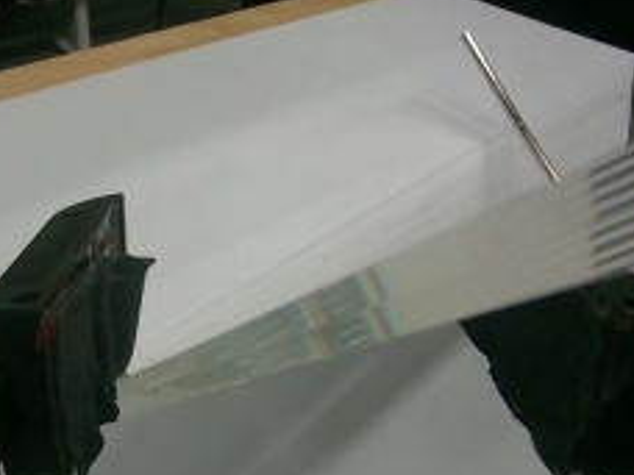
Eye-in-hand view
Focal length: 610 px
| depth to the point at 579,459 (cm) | 7.9 |
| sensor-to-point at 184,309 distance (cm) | 23.6 |
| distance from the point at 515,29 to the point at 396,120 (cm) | 24.5 |
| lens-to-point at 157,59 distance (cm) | 41.0 |
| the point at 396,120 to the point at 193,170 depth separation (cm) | 7.8 |
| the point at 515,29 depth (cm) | 56.3 |
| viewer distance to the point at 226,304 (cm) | 24.2 |
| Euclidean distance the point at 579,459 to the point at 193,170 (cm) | 25.9 |
